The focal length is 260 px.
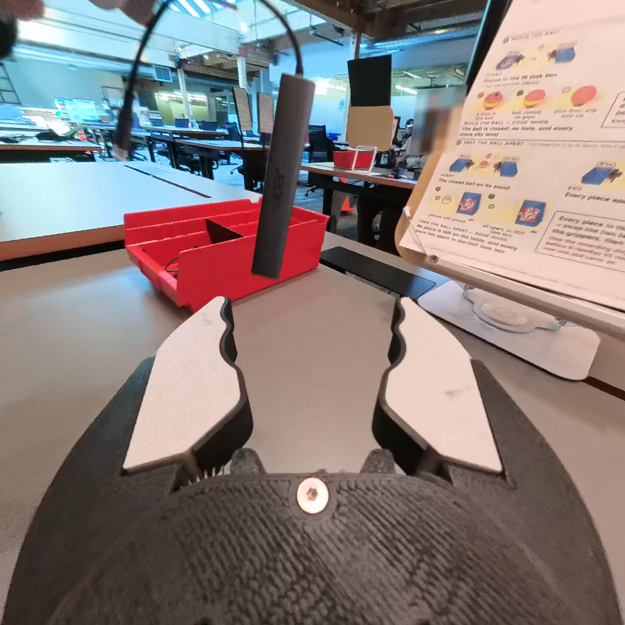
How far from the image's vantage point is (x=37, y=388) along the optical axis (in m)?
0.265

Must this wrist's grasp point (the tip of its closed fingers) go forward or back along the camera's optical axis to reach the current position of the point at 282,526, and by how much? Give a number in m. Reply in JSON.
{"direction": "back", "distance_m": 0.099}

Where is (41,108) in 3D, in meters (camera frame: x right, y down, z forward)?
(-4.707, -3.538, 4.549)

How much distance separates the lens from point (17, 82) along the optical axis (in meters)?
4.541

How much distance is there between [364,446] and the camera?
9.32 inches

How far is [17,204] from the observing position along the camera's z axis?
0.634 metres

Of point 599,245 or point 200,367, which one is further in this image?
point 599,245

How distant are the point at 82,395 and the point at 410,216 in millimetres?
436

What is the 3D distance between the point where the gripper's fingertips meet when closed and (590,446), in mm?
313

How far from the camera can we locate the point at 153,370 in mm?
82

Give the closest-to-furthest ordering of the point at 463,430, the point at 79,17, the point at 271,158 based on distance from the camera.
the point at 463,430 < the point at 271,158 < the point at 79,17

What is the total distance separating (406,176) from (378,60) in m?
0.625

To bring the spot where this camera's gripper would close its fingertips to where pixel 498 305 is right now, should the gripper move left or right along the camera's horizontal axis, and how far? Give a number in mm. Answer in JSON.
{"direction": "right", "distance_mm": 310}

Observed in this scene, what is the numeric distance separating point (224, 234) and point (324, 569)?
514 mm

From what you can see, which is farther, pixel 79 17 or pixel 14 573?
pixel 79 17

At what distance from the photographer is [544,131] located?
0.952ft

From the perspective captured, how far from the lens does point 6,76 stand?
445.0cm

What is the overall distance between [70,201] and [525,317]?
1.049 metres

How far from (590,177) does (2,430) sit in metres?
0.603

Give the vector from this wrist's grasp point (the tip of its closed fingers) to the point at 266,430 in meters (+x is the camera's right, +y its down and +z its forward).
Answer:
(-0.042, 0.117, 0.098)

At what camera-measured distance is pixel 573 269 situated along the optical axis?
0.267 metres

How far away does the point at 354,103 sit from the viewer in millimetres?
1702

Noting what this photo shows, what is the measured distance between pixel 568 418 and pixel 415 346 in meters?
0.308

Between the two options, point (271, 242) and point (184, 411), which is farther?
point (271, 242)

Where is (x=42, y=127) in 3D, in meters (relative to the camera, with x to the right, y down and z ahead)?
(-3.955, -2.711, 3.841)

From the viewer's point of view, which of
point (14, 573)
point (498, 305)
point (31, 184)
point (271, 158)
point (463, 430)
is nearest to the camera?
point (14, 573)

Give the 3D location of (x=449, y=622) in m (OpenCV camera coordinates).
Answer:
(0.019, 0.044, 0.037)
